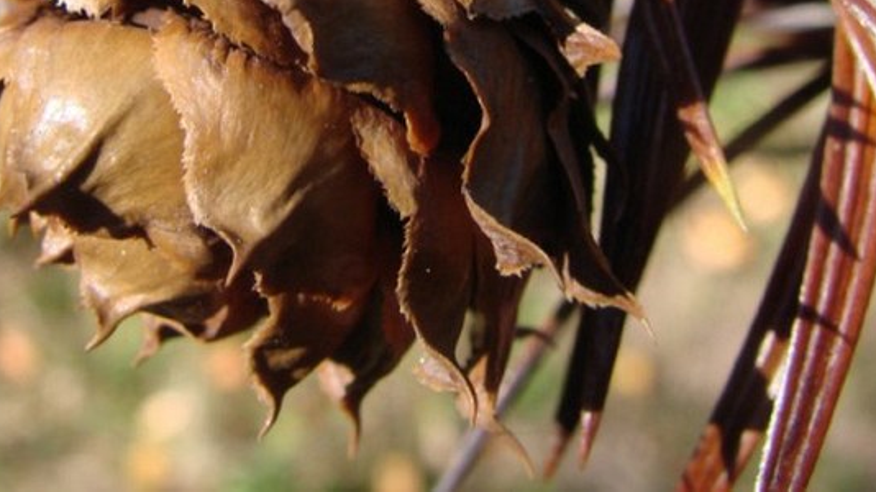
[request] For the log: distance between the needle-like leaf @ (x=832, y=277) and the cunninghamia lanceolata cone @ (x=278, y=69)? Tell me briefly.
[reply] Straight line: 2.6 cm.
